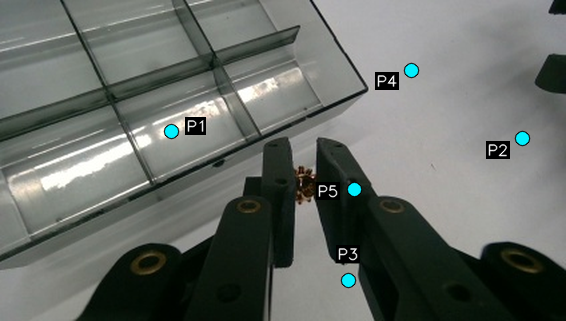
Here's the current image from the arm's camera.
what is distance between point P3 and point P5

4.5 in

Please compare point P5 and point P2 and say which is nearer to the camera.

point P5

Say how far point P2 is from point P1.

11.1 in

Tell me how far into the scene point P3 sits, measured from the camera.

6.8 in

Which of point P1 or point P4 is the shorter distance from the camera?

point P1

